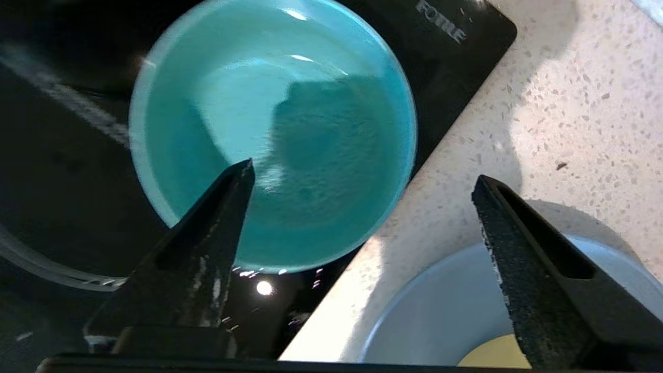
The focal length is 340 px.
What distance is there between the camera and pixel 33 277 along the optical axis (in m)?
0.187

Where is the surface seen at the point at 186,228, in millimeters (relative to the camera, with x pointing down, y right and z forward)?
(9, -37, 84)

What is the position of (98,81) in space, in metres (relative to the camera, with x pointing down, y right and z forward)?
(-0.059, -0.124, 0.177)

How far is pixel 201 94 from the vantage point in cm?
17.2

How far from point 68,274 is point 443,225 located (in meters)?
0.215

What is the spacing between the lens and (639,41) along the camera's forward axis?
194 millimetres

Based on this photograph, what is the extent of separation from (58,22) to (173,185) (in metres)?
0.105

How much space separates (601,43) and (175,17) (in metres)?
0.237

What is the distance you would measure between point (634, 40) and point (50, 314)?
36.8 cm

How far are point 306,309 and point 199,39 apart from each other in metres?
0.154

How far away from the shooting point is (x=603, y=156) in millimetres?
200

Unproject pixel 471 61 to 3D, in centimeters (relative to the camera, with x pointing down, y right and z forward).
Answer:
(-7.3, 7.7, 18.7)

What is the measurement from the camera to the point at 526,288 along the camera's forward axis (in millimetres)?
84

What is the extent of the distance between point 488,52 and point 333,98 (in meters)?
0.091

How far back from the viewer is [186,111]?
0.554ft

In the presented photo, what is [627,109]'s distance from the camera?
19.8cm

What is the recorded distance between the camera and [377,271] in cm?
20.0

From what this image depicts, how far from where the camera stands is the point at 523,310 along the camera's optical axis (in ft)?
0.279
